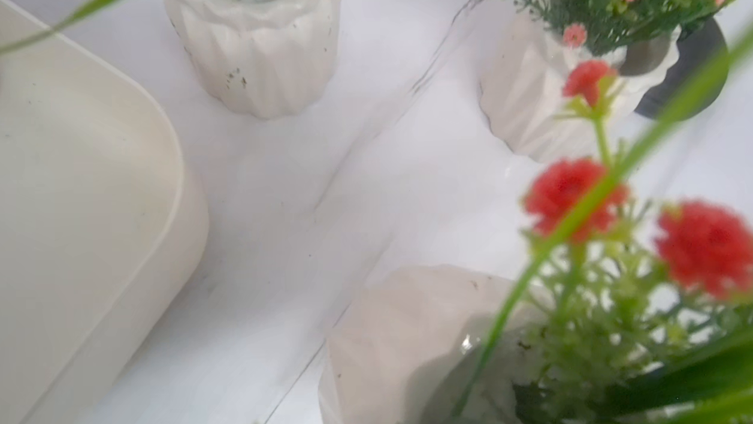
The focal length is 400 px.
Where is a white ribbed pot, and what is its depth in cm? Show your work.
Location: (262, 47)
Edges: (189, 54), (339, 11)
Size in the image = sqrt((339 - 189)**2 + (54 - 11)**2) = 156 px
True size ~ 8.0 cm
Distance = focal length * true size / size in the image = 400 * 8.0 / 156 = 20.5 cm
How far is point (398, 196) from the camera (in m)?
0.257
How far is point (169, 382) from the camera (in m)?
0.211
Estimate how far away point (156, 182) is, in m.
0.232
